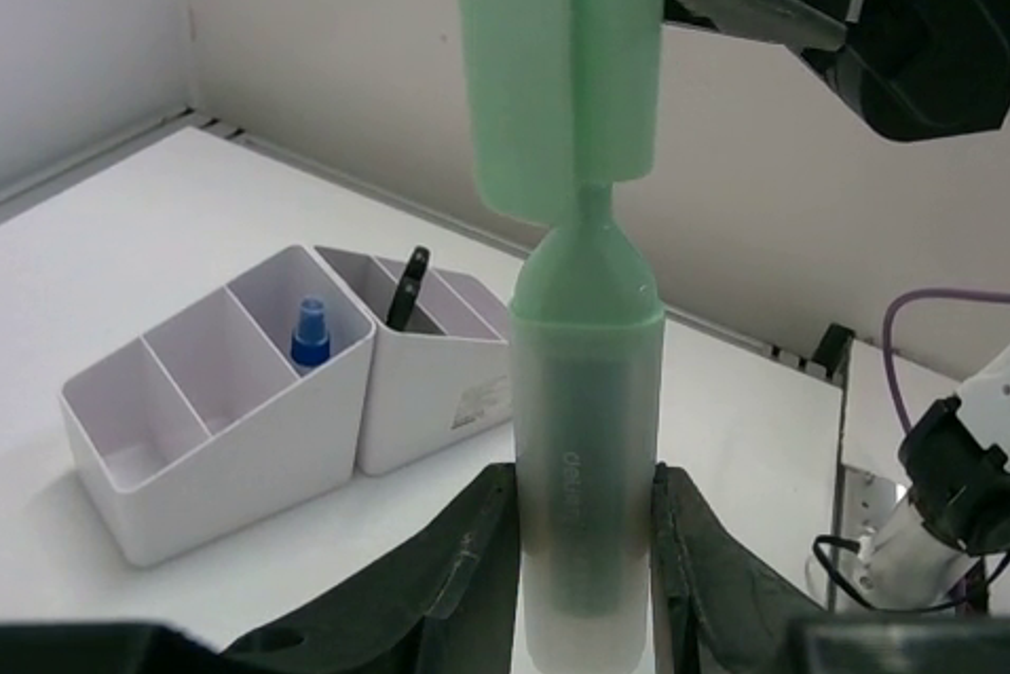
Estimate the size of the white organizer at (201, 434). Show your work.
Actual size ≈ 29.7 cm
Edge pixels: (76, 464), (493, 297)
Size in pixels = √((493 − 76)² + (464 − 297)²) = 449 px
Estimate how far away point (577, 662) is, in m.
0.150
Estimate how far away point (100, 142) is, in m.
0.773
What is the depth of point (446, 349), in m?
0.520
